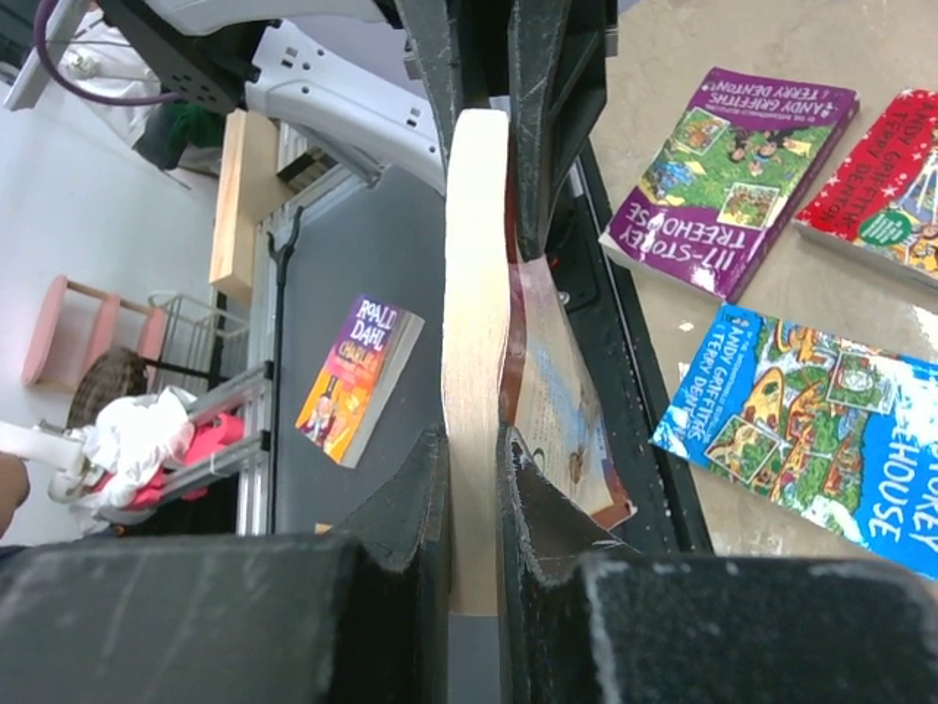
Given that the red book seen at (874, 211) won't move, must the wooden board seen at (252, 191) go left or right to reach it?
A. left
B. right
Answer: B
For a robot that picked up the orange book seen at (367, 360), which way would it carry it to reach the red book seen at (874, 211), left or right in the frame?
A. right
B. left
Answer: A
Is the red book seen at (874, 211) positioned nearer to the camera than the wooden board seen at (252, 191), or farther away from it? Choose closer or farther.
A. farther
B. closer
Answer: B
